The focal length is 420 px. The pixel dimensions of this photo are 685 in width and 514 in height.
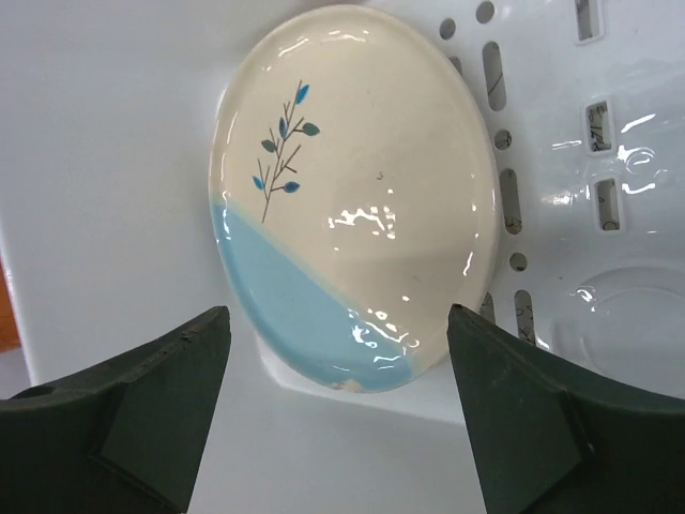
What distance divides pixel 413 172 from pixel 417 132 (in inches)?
0.76

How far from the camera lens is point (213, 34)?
24.6cm

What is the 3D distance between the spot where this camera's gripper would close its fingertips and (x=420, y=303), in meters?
0.08

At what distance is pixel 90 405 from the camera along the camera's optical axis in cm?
6.7

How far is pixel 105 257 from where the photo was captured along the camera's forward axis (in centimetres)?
25.9

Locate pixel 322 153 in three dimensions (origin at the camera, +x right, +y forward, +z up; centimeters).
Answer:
(-1.1, 23.3, 6.0)

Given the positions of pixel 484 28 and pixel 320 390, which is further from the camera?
pixel 320 390

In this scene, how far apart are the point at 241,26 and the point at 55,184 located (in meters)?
0.14

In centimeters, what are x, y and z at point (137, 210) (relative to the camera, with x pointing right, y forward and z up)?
(-13.5, 27.5, 3.4)

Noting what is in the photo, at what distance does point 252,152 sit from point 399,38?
113 mm

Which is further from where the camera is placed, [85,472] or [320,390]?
[320,390]

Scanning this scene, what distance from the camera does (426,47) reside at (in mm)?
191

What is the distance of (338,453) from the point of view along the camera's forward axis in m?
0.24

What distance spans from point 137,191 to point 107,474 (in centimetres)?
23.9

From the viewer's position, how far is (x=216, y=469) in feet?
0.81

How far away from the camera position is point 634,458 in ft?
0.18

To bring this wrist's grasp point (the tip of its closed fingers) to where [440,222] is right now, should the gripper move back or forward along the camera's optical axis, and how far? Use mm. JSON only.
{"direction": "forward", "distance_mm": 54}

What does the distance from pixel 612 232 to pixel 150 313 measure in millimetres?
264

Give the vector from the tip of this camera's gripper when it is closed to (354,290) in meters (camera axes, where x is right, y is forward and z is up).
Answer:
(0.008, 0.087, 0.003)

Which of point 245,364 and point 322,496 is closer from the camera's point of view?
point 322,496

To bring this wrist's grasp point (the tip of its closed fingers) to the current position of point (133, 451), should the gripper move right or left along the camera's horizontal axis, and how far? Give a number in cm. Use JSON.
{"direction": "left", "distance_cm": 3.9}

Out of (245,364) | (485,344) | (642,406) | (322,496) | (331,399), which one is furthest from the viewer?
(245,364)

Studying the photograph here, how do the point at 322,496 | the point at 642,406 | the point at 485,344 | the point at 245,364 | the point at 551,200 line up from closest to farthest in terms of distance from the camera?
the point at 642,406 < the point at 485,344 < the point at 551,200 < the point at 322,496 < the point at 245,364

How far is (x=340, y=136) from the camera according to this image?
224 millimetres

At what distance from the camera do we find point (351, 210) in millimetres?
229

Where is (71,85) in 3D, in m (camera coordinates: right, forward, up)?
(-0.157, 0.241, 0.102)

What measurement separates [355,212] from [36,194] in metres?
0.18
